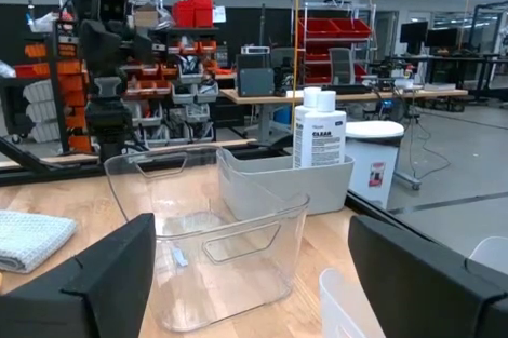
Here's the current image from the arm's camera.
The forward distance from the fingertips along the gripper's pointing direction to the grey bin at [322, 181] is 16 inches.
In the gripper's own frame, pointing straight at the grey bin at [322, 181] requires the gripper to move down.
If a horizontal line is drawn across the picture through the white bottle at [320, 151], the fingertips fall below it.
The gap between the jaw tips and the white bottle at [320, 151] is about 17 inches.
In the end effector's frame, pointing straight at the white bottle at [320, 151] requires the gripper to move down.
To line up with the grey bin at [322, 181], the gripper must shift right.
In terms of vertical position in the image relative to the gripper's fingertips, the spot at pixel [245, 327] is further down.
